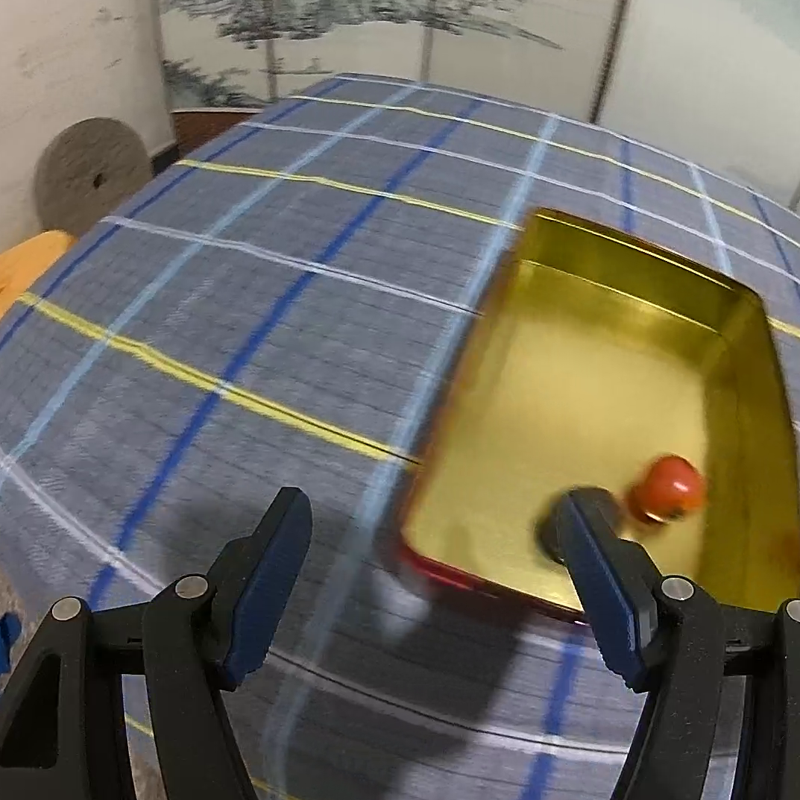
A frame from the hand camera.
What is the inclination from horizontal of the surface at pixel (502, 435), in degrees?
roughly 2 deg
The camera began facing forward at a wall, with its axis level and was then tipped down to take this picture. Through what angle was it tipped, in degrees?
roughly 55 deg
